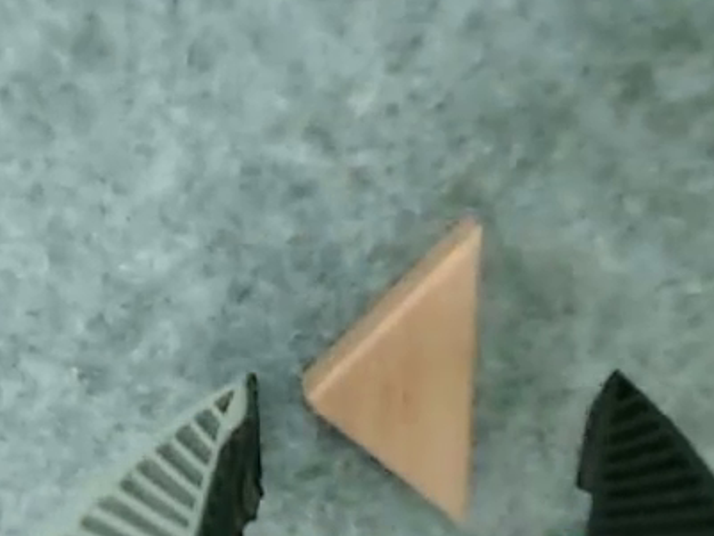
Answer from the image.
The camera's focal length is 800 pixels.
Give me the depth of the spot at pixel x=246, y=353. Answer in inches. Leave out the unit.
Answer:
4.7
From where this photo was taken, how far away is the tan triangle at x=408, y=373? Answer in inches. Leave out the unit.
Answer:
4.5
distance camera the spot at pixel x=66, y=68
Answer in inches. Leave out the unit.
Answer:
4.0
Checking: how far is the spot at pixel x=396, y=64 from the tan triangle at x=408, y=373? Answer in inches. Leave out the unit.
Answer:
1.7
